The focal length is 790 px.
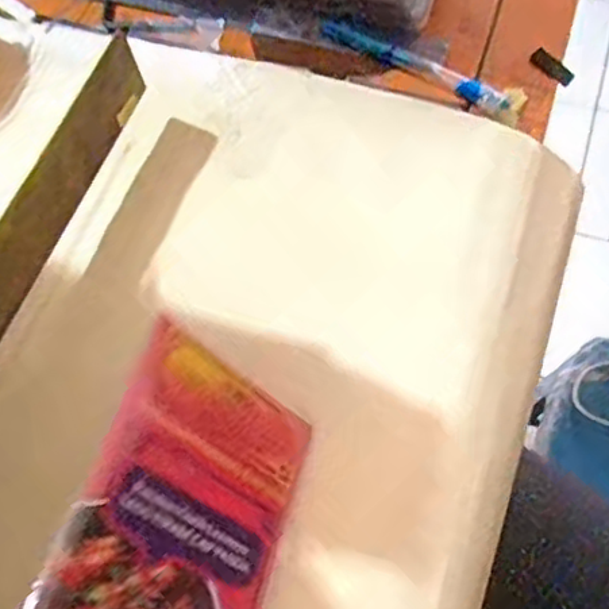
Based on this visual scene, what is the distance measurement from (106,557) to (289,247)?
0.23m

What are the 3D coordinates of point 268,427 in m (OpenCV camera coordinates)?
(-0.017, 0.059, 0.375)

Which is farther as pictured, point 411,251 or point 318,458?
point 411,251

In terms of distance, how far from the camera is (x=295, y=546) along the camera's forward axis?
363mm

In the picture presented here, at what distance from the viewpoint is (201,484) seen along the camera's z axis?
1.113 ft

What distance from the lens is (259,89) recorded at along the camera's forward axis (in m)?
0.51

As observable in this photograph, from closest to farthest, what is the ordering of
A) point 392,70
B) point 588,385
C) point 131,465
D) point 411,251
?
point 131,465 < point 411,251 < point 392,70 < point 588,385

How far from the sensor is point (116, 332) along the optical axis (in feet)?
1.55

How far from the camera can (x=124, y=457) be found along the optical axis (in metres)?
0.32

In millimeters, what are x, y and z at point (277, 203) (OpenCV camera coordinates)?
(-16, -60, 484)

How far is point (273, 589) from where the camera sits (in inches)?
13.89

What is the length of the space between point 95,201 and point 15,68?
0.12m

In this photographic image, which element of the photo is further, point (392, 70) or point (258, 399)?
point (392, 70)

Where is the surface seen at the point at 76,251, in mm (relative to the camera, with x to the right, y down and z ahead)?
(-131, -29, 469)

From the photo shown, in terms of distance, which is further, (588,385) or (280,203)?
(588,385)

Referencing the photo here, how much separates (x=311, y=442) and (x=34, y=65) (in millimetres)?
313

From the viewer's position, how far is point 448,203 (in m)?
0.47

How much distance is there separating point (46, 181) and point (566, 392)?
545 millimetres

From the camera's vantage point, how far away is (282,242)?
47.6cm

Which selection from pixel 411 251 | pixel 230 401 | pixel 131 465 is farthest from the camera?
pixel 411 251

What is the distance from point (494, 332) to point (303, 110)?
0.18 m

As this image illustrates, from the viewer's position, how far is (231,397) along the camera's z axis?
0.36 meters

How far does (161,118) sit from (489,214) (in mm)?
210
